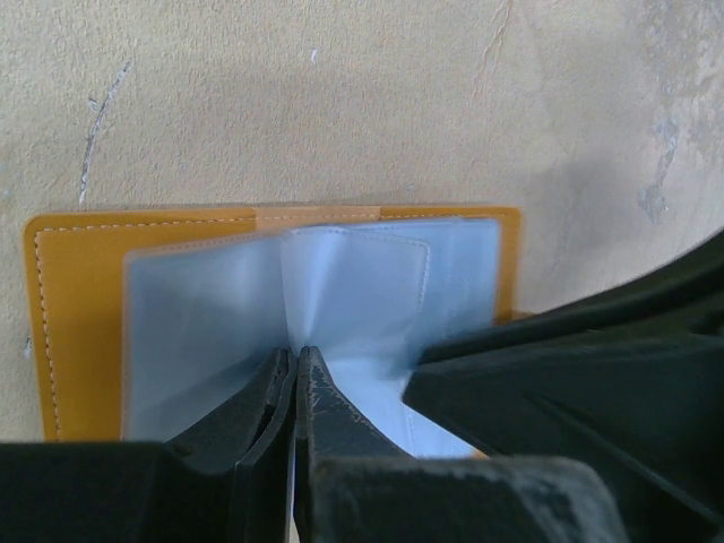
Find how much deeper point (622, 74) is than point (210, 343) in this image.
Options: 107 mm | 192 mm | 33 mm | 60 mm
107 mm
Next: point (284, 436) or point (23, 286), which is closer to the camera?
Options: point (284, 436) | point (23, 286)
point (284, 436)
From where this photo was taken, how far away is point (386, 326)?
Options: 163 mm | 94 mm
163 mm
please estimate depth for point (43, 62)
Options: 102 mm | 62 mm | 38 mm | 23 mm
102 mm
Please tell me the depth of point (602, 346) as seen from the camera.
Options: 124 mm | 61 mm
124 mm
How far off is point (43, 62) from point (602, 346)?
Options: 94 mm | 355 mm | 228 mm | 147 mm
147 mm
